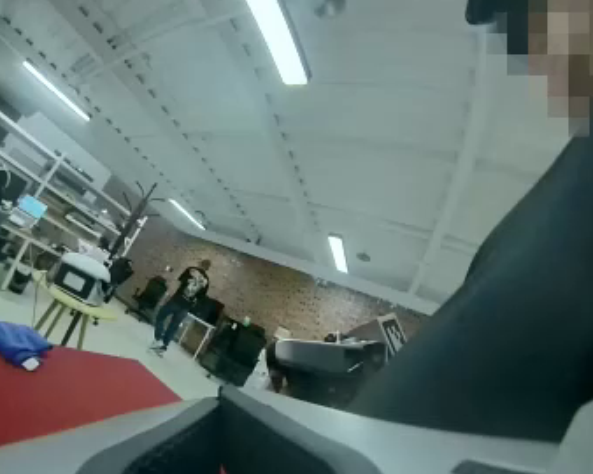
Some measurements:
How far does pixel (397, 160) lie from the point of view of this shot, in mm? Approximately 2582 mm
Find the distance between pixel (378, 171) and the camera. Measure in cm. Approximately 280.7 cm
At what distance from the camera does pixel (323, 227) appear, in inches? Approximately 171.7 in
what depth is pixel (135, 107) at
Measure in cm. Approximately 306.9 cm
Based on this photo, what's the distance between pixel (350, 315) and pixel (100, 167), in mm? Approximately 5630 mm
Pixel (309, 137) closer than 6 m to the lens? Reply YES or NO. YES
